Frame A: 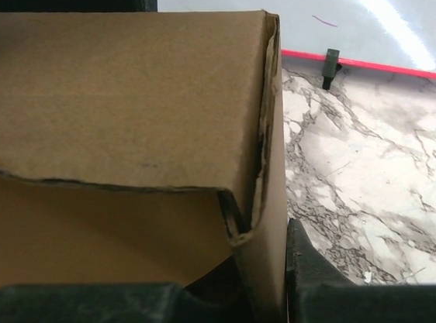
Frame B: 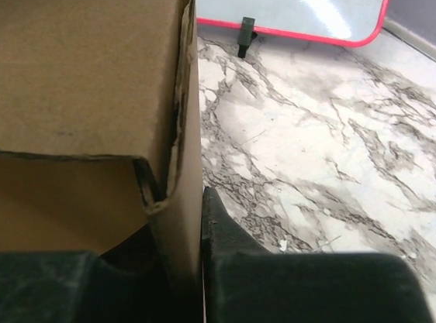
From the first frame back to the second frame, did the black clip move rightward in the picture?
No
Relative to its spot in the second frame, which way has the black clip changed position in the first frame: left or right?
Right
